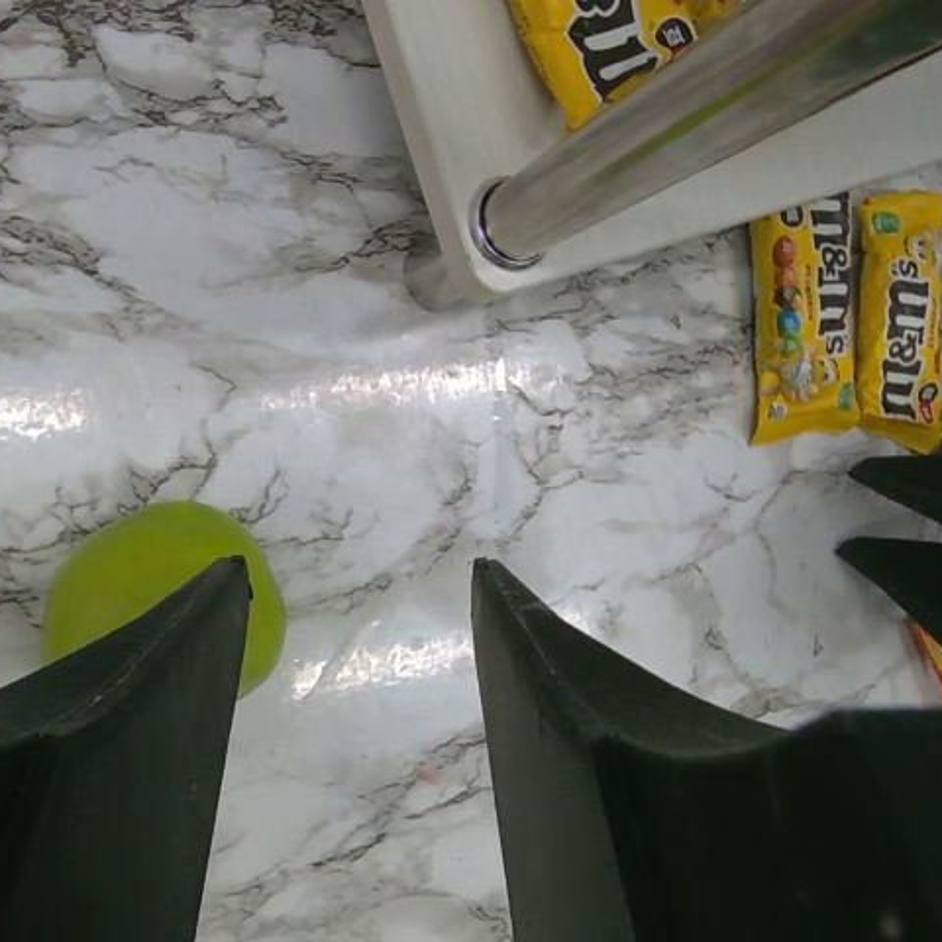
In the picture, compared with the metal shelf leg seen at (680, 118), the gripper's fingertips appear lower.
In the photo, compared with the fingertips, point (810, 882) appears lower.
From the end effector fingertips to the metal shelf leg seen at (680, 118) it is 12.3 centimetres.
